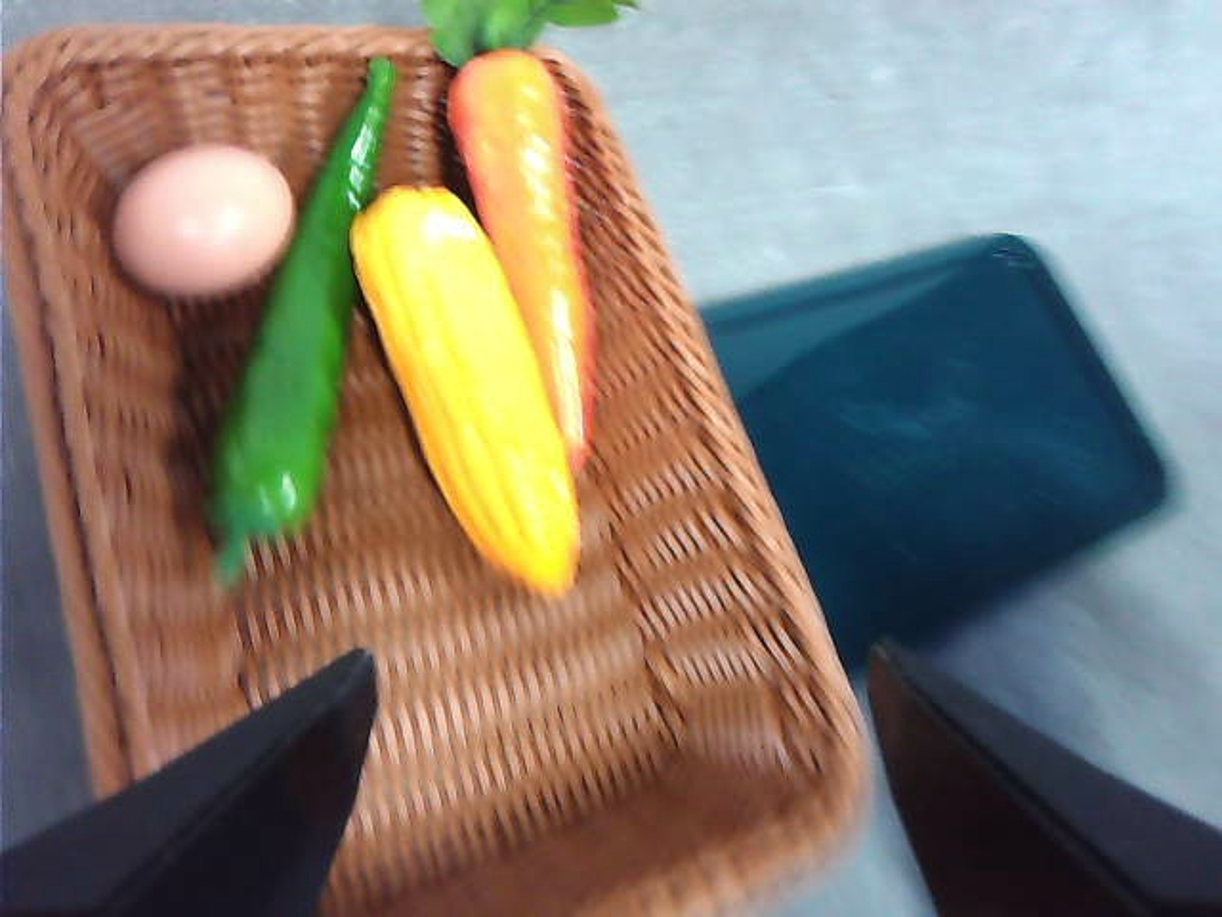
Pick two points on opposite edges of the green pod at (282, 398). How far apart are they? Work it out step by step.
Physical span ≈ 15.6 cm
Endpoints: (247, 568), (338, 131)
Span in the image = √((338 − 247)² + (568 − 131)²) = 446 px
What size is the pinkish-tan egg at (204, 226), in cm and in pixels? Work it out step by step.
Physical span ≈ 4.8 cm
Endpoints: (204, 146), (204, 298)
Span in the image = 298 − 146 = 152 px
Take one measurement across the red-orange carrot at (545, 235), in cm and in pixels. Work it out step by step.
Physical span ≈ 11.8 cm
Endpoints: (489, 53), (591, 383)
Span in the image = √((591 − 489)² + (383 − 53)²) = 345 px
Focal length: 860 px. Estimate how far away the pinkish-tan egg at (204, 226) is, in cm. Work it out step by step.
Distance = focal length × physical span / span in the image = 860 × 4.8 / 152 = 27.2 cm
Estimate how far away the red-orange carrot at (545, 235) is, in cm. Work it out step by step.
Distance = focal length × physical span / span in the image = 860 × 11.8 / 345 = 29.4 cm
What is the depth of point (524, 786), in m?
0.279
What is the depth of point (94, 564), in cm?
21.4
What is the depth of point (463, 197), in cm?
34.0
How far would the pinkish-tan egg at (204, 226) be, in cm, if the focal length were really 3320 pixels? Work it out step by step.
Distance = focal length × physical span / span in the image = 3320 × 4.8 / 152 = 104.8 cm
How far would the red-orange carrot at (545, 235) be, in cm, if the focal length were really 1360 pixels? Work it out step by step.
Distance = focal length × physical span / span in the image = 1360 × 11.8 / 345 = 46.5 cm
